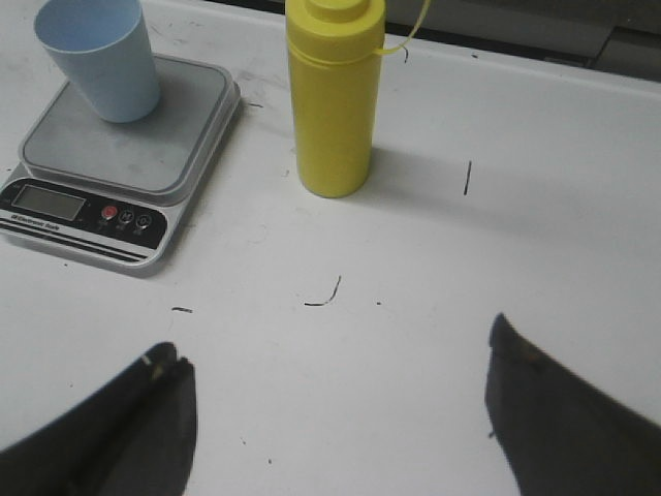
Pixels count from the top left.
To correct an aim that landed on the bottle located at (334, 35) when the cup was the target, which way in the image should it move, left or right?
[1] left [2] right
[1] left
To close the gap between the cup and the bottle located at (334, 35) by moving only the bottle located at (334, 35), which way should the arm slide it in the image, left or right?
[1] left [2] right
[1] left
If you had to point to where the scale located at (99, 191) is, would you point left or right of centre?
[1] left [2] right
[1] left
